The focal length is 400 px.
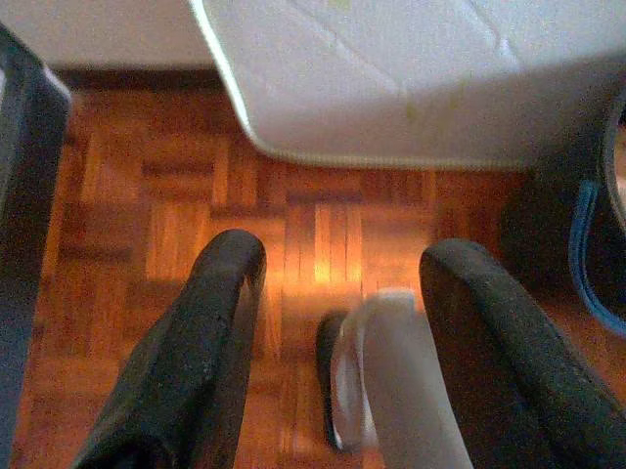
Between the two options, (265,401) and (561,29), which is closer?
(561,29)

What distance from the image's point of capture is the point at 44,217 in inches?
25.08

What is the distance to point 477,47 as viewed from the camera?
1.205 feet

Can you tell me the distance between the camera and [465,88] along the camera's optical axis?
0.43 metres

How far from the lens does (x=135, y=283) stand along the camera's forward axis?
61.2 centimetres

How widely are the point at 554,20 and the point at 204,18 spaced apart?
302mm

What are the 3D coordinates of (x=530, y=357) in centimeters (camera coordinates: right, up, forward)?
(3.3, -1.9, 6.1)

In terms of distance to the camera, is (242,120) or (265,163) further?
(265,163)

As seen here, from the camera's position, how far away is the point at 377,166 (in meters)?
0.66

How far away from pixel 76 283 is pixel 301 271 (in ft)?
1.18

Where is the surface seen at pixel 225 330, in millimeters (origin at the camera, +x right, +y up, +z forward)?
(-15, -16, 63)

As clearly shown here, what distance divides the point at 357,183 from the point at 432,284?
0.56 metres

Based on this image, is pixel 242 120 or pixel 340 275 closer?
pixel 242 120

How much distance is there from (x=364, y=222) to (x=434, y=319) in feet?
1.77

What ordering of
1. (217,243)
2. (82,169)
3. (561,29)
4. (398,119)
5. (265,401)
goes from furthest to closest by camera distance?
(82,169) > (265,401) > (398,119) > (561,29) > (217,243)

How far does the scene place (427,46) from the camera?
14.45 inches

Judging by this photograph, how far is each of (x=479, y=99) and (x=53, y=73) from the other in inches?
26.75

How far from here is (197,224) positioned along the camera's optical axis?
2.083 ft

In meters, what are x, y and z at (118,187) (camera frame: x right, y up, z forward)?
(-0.337, 0.079, 0.645)

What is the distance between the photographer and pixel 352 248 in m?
0.63

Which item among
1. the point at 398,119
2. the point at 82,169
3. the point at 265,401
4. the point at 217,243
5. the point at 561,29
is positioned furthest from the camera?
the point at 82,169

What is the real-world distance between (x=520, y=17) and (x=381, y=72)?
133 millimetres

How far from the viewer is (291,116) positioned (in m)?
0.51
